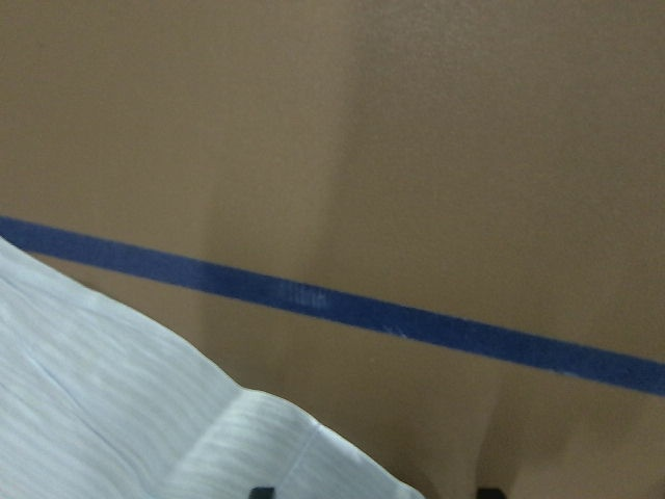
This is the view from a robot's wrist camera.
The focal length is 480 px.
the point at (x=470, y=394) distance from lens - 15 centimetres.
the point at (x=408, y=352) distance to camera - 15 centimetres.
depth of the point at (x=322, y=45) - 14 centimetres.
